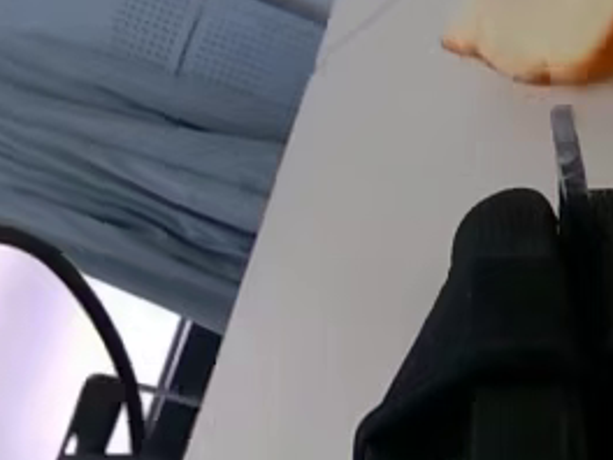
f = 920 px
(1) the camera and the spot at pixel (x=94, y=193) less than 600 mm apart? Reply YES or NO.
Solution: NO
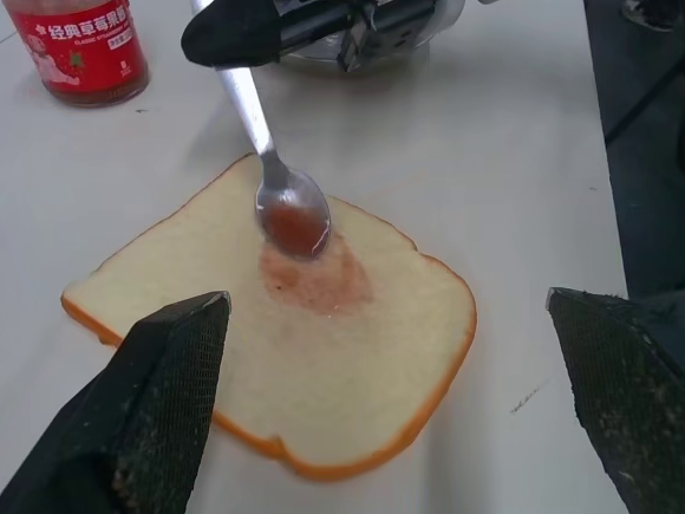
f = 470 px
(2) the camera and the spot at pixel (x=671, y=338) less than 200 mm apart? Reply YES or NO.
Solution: YES
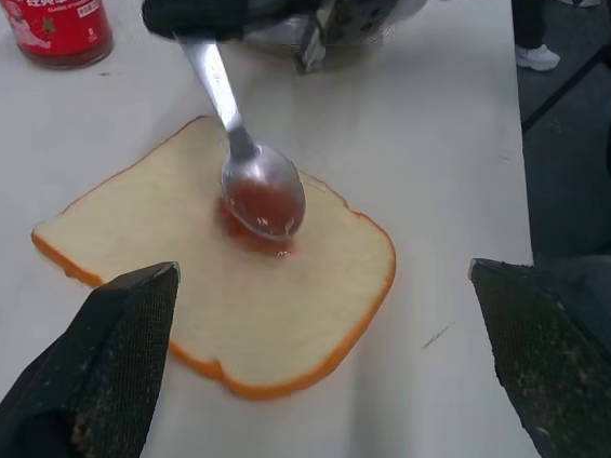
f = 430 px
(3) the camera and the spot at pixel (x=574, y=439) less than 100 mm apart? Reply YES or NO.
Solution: YES
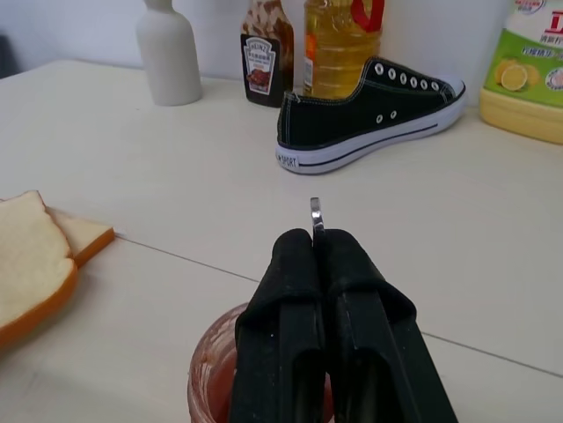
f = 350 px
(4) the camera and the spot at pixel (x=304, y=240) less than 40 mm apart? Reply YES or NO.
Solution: NO
